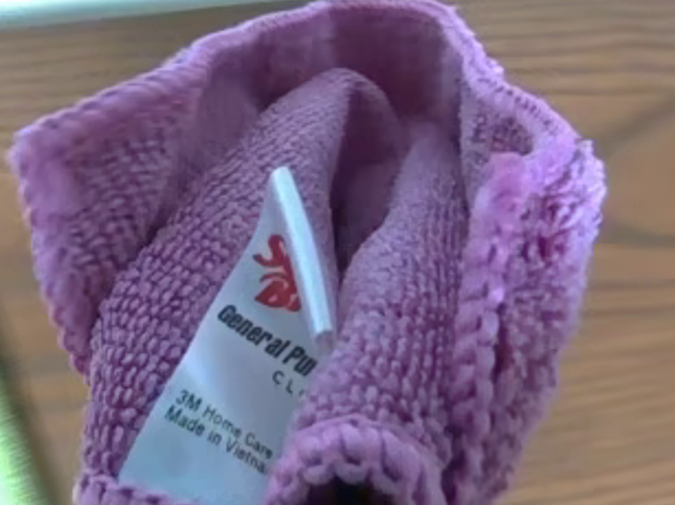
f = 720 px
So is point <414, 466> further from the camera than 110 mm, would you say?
Nope
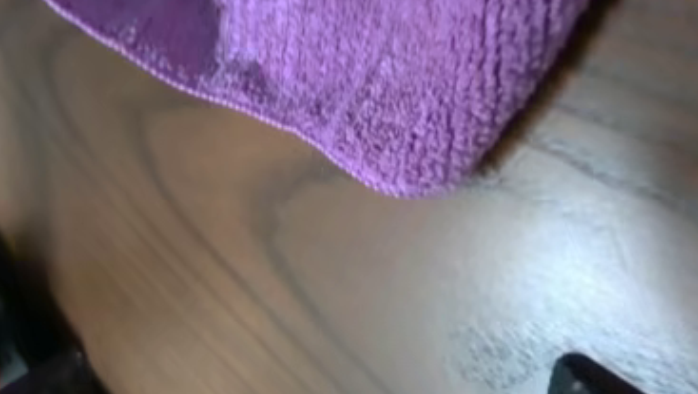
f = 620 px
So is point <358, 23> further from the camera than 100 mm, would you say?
Yep
